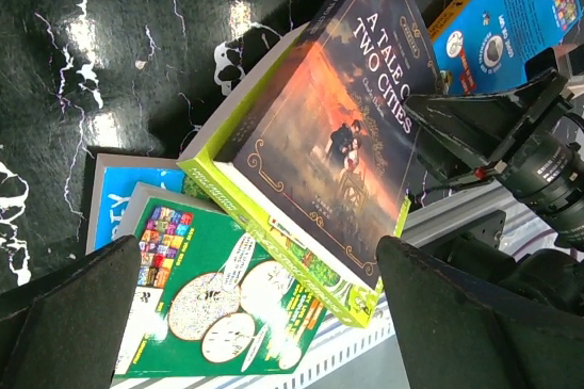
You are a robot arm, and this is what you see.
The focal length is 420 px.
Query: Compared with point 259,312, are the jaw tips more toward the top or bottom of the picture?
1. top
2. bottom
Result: 1
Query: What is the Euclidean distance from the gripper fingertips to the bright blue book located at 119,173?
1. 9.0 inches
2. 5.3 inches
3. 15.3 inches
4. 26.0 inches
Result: 2
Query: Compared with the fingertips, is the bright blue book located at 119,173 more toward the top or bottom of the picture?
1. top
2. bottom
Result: 1
